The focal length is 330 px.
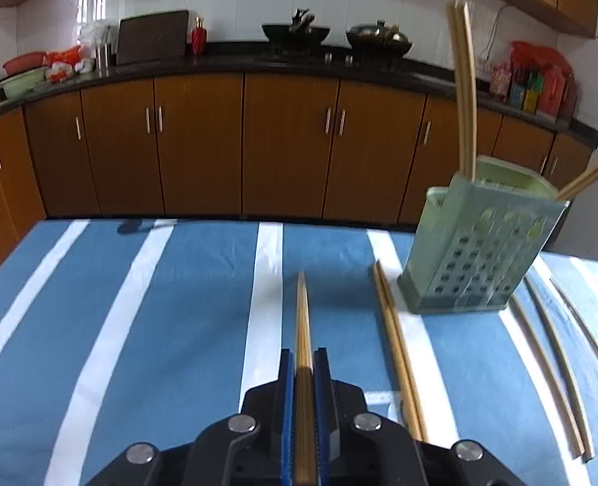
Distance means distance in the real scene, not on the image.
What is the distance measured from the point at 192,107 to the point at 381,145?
830mm

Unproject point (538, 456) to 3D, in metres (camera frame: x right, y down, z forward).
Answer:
(0.196, 0.165, 0.170)

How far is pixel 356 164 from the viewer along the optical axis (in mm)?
1436

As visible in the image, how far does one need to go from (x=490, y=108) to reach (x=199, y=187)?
140.9cm

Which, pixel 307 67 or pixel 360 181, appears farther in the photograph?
pixel 360 181

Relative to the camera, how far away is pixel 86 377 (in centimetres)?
20.6

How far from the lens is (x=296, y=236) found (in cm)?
39.0

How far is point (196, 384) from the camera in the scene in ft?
0.717

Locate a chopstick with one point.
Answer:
(302, 326)

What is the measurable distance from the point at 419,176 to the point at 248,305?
138.4cm

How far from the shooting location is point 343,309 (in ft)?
0.983

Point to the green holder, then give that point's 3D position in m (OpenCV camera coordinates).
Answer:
(482,256), at (0.165, 0.009, 0.264)

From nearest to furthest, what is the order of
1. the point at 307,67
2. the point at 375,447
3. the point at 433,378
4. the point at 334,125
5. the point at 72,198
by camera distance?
the point at 375,447, the point at 433,378, the point at 307,67, the point at 334,125, the point at 72,198

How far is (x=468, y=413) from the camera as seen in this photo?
0.210 metres

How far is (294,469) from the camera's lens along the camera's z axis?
6.6 centimetres

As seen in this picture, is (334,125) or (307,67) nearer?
(307,67)

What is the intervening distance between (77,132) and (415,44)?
6.071ft

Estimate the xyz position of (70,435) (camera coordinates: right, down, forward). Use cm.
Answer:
(-16.6, 13.2, 16.2)

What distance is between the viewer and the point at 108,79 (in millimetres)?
1134
